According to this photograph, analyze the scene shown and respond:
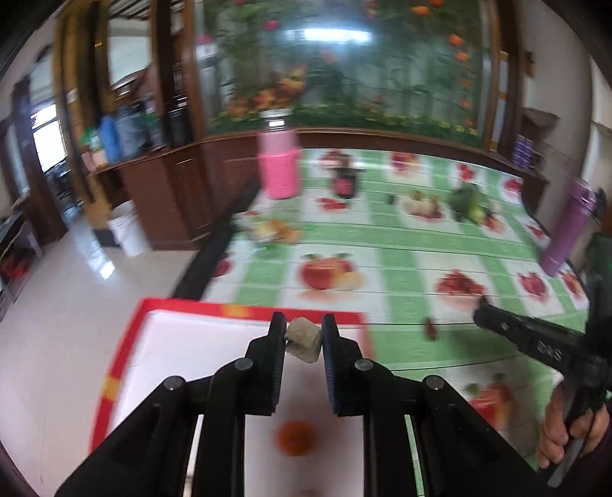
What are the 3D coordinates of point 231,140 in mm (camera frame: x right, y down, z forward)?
(-410, -665, 1172)

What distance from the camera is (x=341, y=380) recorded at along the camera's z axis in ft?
0.24

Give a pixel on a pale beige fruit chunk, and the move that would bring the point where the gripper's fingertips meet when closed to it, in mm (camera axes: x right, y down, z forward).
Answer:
(304,340), offset (1, 4, -25)

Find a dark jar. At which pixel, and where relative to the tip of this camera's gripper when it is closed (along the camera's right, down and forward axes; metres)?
(344, 184), offset (0.084, -0.188, 0.333)

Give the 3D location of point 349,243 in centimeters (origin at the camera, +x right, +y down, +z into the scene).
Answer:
(7.3, -2.4, 37.1)

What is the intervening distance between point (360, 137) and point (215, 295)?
114.3 cm

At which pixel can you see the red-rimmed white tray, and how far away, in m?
(161, 337), 0.230 m

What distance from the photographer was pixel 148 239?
1.51m

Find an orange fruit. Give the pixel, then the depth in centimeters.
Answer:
(297,438), 16.3 centimeters

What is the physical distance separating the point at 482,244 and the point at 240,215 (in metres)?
0.46

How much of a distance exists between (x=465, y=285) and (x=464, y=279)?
1.4 centimetres

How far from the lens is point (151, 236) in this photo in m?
1.49

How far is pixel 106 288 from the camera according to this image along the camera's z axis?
1274 millimetres

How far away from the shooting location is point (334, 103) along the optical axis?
1.10m

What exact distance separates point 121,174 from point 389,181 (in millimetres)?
1563

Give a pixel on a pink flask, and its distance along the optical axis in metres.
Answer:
(279, 164), 0.434 metres

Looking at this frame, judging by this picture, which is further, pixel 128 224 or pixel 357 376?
pixel 128 224

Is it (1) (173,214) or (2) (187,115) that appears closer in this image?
(2) (187,115)

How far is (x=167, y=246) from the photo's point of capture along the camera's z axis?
1532 millimetres

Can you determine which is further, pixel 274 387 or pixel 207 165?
pixel 207 165

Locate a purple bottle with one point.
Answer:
[570, 229]

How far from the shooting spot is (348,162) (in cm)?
44.4

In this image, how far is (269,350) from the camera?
86 mm
